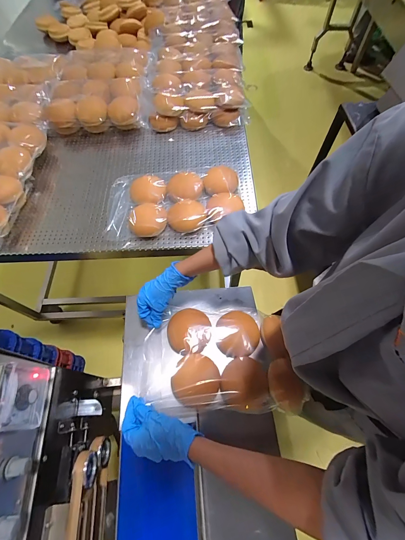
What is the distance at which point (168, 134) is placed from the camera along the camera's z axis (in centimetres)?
81.8

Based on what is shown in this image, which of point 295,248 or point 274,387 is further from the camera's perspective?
point 274,387

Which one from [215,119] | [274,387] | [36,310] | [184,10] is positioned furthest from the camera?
[36,310]

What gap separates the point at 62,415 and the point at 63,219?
476 millimetres

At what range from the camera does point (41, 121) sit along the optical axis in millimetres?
785

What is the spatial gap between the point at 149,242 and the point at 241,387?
390mm

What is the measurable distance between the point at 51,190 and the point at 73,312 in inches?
27.64

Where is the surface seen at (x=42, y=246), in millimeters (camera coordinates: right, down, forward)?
(-404, -59, 636)

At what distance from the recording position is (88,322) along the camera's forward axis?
144.1 cm

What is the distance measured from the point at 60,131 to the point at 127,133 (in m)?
0.216

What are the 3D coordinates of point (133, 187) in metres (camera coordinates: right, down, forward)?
(-0.182, -0.217, 0.664)

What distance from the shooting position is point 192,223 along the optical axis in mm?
620

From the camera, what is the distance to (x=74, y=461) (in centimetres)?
40.6

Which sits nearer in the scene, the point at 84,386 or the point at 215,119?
the point at 84,386

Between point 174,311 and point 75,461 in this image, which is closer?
point 75,461

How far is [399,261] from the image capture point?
147mm

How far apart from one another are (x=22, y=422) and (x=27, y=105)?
2.969 feet

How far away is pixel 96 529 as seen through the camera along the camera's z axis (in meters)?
0.410

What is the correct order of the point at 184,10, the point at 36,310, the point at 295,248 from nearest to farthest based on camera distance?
the point at 295,248 < the point at 184,10 < the point at 36,310

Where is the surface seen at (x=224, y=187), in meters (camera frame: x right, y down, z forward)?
(0.059, -0.222, 0.677)

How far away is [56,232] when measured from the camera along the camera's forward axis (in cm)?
65.4

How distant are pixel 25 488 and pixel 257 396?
364 mm

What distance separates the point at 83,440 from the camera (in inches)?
18.41
